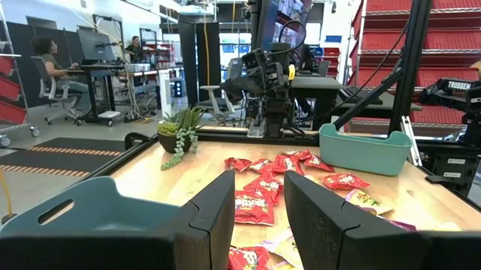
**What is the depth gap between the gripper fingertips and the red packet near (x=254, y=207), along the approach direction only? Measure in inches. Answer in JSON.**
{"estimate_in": 9.4}

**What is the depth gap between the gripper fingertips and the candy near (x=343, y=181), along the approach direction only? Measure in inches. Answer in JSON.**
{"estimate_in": 13.5}

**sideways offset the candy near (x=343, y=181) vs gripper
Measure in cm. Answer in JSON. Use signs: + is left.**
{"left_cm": -19.5}

